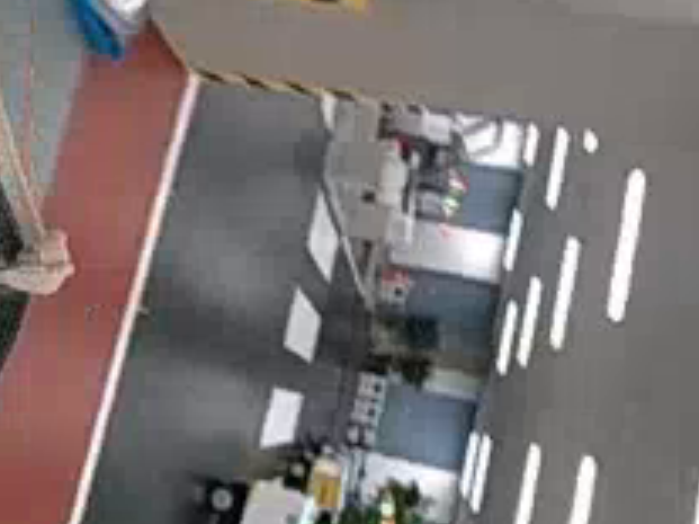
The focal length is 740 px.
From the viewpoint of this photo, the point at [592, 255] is 782.1 cm away.
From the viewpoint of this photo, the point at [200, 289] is 388.8 cm away.
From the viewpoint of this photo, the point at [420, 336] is 1512.8 cm away.
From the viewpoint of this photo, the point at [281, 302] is 623.2 cm away.
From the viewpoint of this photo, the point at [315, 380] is 930.3 cm away.
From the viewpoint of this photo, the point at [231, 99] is 373.0 cm away.
